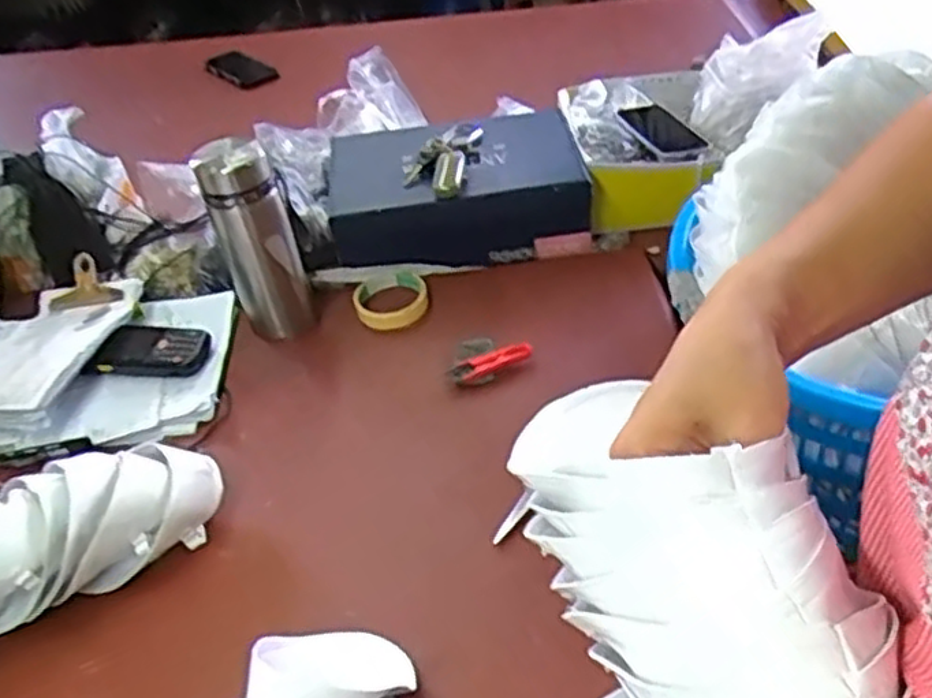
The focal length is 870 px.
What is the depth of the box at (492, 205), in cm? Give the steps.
Edge pixels: (327, 210), (589, 176)
Real size ≈ 35.1 cm
Size in pixels = √((589 − 327)² + (210 − 176)²) = 264 px
Distance from the camera = focal length × real size ÷ size in pixels = 870 × 35.1 ÷ 264 = 115.7 cm
